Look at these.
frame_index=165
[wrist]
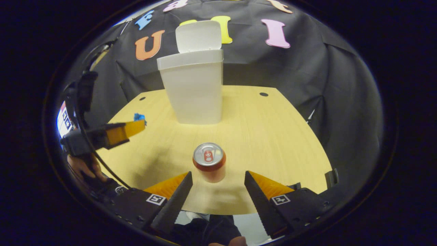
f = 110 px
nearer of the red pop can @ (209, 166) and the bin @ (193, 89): The red pop can
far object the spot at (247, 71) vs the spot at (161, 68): The spot at (247, 71)
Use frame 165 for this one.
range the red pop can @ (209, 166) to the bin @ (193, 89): 25.2 cm
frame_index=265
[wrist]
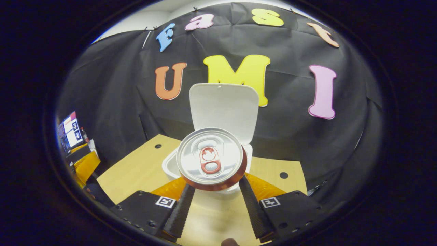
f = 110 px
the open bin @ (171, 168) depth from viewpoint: 24.0 cm
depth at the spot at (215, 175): 8.9 cm
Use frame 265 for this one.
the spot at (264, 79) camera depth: 43.6 cm
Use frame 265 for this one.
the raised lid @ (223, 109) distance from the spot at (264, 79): 32.7 cm
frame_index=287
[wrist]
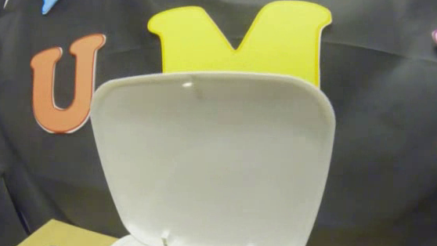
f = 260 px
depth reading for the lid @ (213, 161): 18.1 cm
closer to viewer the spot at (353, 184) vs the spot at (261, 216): The spot at (261, 216)
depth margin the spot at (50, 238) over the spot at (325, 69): 14.5 cm
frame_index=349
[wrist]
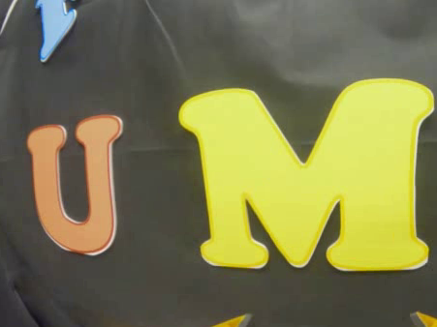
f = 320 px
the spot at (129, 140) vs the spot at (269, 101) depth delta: 10.6 cm
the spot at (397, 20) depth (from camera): 33.1 cm
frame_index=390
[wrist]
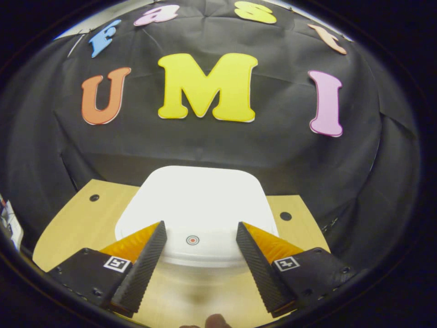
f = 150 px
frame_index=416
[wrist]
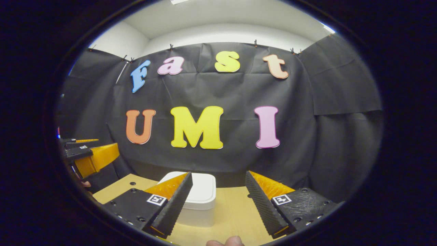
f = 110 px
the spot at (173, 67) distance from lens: 71.2 cm
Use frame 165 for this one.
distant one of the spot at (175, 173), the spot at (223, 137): The spot at (223, 137)
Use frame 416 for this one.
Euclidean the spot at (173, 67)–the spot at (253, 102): 71.2 cm
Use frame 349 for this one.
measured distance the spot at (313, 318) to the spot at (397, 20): 51.9 cm
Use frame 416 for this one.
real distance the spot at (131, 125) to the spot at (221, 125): 72.6 cm
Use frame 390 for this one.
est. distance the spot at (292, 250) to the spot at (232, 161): 46.0 cm
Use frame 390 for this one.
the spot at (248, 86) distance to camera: 41.9 cm
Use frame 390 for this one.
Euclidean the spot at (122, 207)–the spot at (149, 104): 46.9 cm
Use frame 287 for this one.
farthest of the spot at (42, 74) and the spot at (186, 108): The spot at (42, 74)
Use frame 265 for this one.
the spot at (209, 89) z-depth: 25.9 cm
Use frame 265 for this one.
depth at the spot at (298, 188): 36.2 cm
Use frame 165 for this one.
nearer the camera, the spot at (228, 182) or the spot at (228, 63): The spot at (228, 182)
